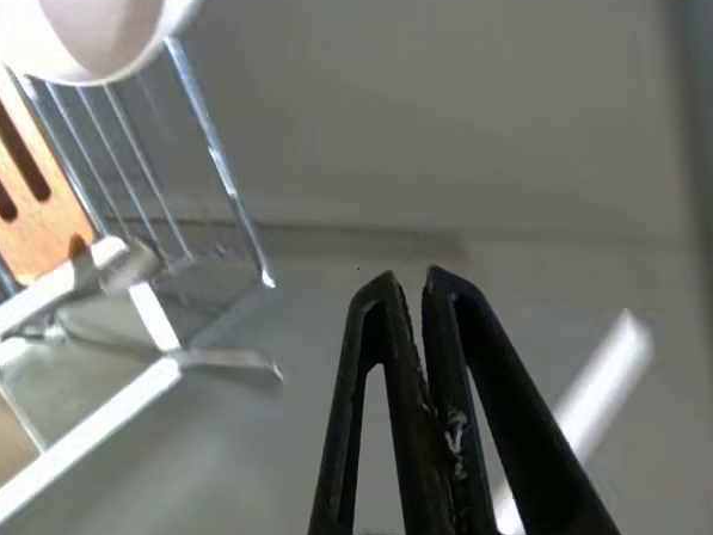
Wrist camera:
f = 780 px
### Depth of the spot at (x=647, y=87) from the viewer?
Roughly 36.7 cm.

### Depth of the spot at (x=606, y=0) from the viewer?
Roughly 35.9 cm.

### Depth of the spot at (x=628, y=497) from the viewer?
Roughly 55.7 cm.

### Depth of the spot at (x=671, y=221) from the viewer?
Roughly 39.9 cm.

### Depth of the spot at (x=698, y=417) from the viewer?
Roughly 46.3 cm.

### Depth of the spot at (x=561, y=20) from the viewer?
Roughly 37.8 cm.

